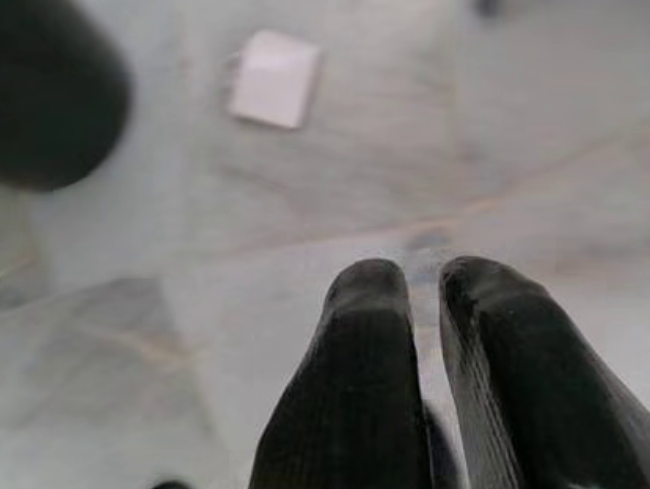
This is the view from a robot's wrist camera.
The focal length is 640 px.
Pixel <633, 279> to pixel <223, 312>, how far?
A) 44 cm
B) 21 cm
A) 44 cm
distance from camera to pixel <423, 150>?
A) 236 cm
B) 70 cm
C) 129 cm
D) 38 cm
B) 70 cm
depth of pixel <68, 352>
A) 77 cm
B) 135 cm
A) 77 cm
How far is pixel <219, 323> from where the picture was taken?
A) 105 cm
B) 72 cm
B) 72 cm
